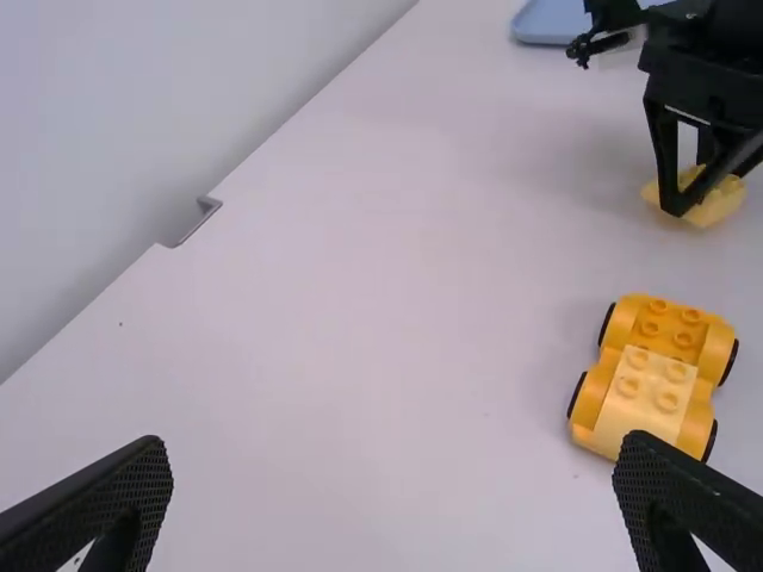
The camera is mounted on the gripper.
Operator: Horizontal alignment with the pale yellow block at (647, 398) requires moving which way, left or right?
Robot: From what I can see, right.
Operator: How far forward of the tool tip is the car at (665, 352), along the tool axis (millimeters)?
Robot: That'd be 130mm.
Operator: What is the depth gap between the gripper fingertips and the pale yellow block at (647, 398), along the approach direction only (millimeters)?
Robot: 95mm forward.
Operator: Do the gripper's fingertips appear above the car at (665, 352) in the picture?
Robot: No.
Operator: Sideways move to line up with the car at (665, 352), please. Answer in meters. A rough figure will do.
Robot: Roughly 0.14m to the right for the car at (665, 352).
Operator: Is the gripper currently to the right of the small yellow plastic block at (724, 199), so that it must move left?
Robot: no
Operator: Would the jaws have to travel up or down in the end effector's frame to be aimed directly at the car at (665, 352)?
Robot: In the end effector's frame, the vertical direction toward the car at (665, 352) is down.
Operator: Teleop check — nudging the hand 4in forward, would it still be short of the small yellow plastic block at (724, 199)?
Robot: yes
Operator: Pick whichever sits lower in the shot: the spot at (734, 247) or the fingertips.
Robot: In the shot, the fingertips appear lower than the spot at (734, 247).
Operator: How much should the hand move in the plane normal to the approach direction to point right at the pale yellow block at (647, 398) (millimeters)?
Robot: The alignment correction needed for the pale yellow block at (647, 398) in the tool frame is 115mm to the right and 62mm down.
